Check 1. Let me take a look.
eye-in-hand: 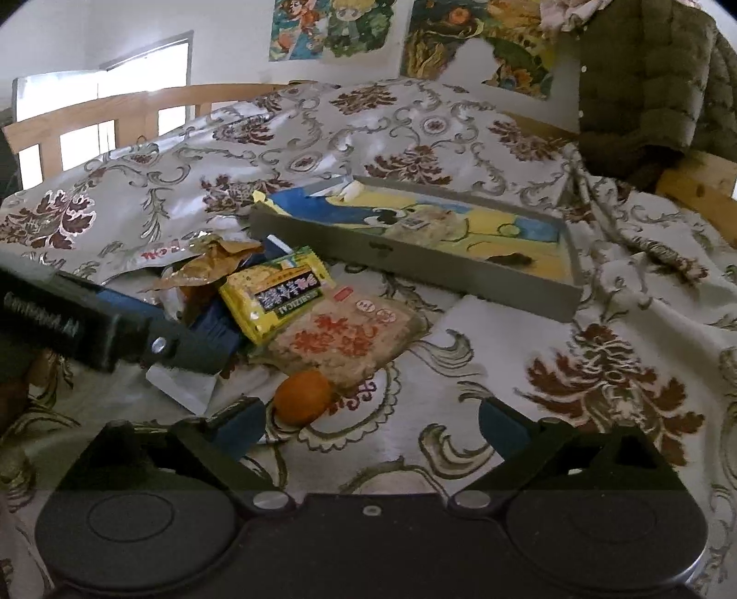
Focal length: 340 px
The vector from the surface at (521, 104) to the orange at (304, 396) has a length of 121.4 cm.
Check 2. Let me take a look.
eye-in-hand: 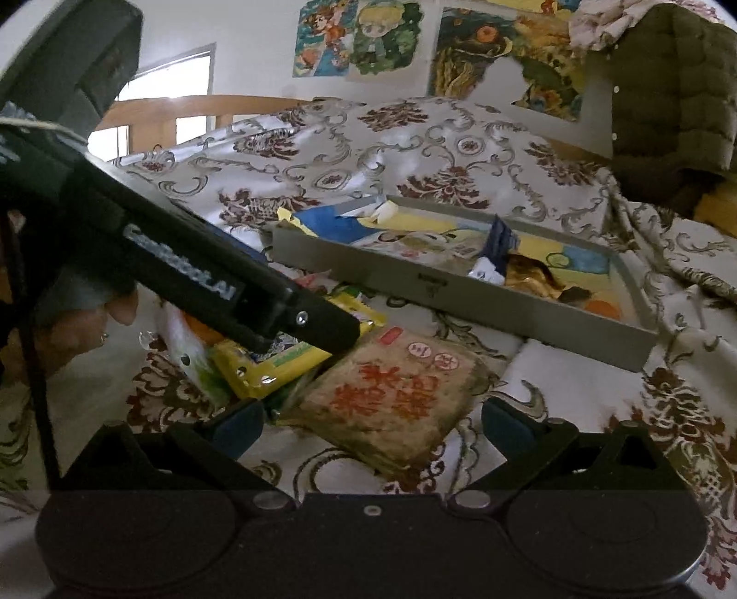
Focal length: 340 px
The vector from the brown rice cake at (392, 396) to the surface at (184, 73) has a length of 195.3 cm.
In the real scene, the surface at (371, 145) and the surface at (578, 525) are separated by 69.8 cm, point to point.
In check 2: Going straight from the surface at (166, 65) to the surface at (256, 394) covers 206.3 cm.
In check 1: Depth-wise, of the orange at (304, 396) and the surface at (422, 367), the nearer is the orange at (304, 396).
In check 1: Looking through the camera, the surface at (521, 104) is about 94.1 cm away.
